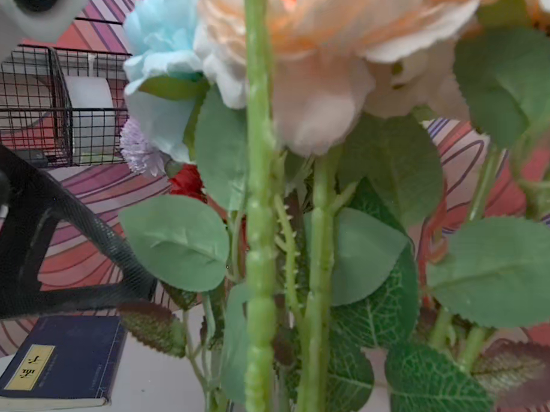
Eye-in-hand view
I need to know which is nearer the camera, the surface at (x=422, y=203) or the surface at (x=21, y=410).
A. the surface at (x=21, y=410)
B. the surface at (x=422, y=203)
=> B. the surface at (x=422, y=203)
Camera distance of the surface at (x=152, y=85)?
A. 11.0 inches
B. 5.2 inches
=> B. 5.2 inches
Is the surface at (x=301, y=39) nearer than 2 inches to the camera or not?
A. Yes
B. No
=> B. No
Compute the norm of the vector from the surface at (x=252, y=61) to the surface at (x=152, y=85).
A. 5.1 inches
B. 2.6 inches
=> B. 2.6 inches
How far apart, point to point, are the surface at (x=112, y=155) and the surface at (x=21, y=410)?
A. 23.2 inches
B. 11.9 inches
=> B. 11.9 inches
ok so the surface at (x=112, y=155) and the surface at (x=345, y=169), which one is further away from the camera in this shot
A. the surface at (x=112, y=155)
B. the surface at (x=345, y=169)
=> A. the surface at (x=112, y=155)
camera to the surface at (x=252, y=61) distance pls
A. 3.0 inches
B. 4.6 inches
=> A. 3.0 inches
